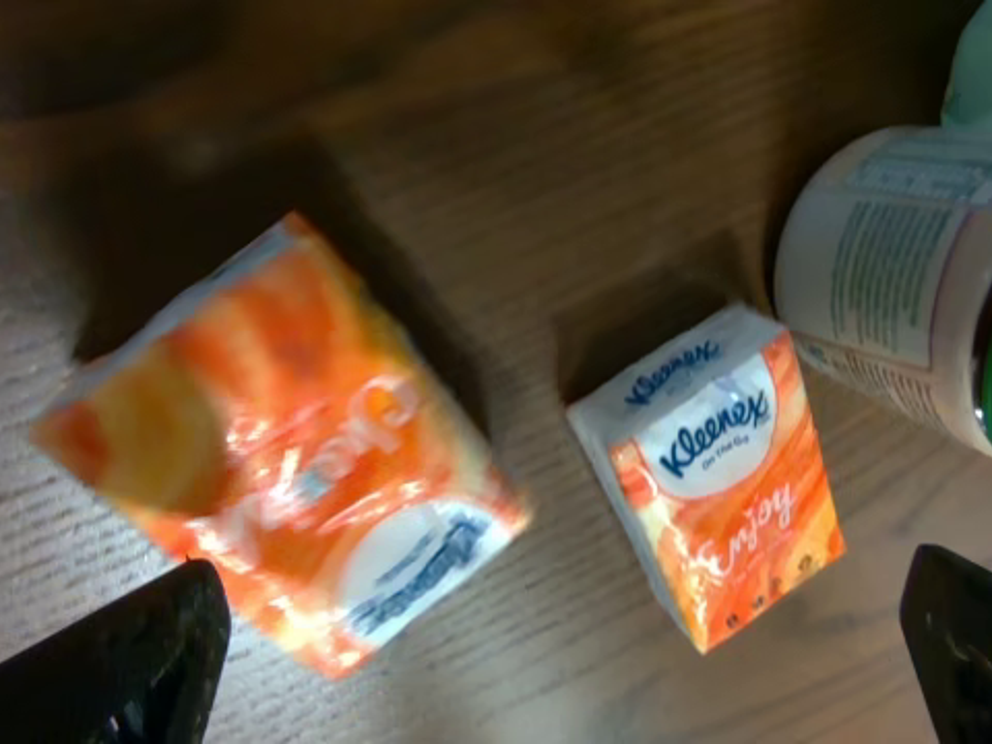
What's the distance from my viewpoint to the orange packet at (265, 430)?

I'd say 10.9 centimetres.

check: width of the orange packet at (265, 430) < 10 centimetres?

yep

